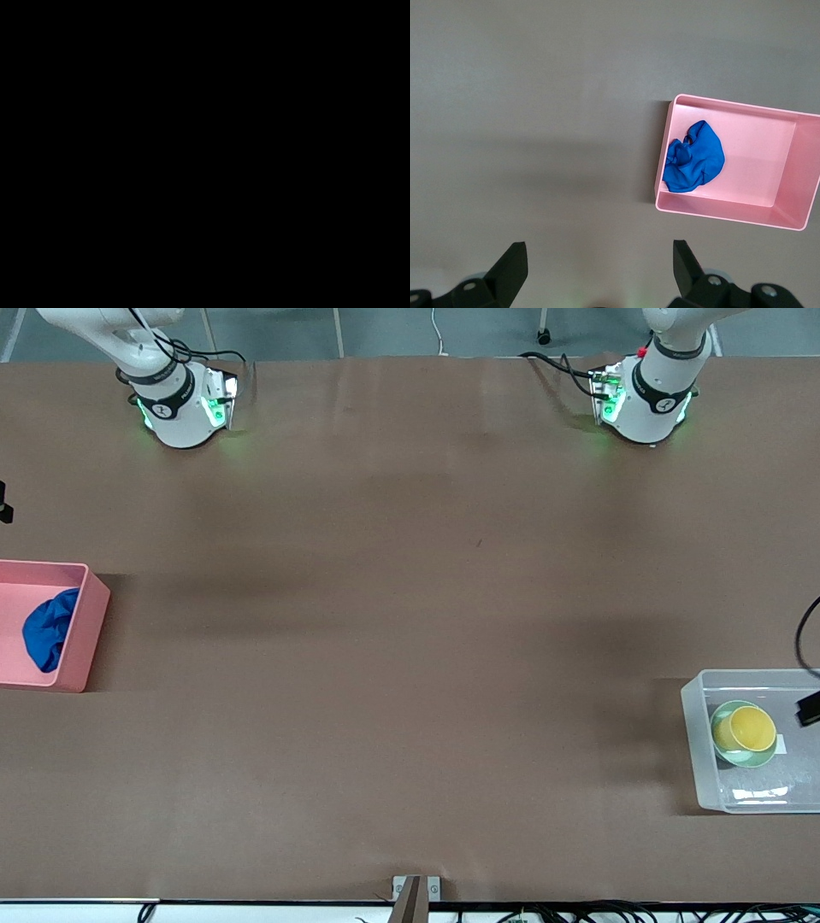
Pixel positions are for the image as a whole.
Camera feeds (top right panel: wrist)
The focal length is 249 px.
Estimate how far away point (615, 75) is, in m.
0.573
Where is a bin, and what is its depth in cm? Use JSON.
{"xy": [768, 167], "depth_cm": 60.0}
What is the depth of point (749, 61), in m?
0.559
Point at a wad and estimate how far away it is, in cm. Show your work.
Pixel: (695, 157)
Edges: (664, 181), (719, 140)
Apparent span = sqrt((719 - 664)**2 + (181 - 140)**2) = 69 px
Physical span ~ 16.1 cm
Distance = focal length * physical span / apparent span = 249 * 16.1 / 69 = 58.1 cm
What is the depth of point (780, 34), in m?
0.547
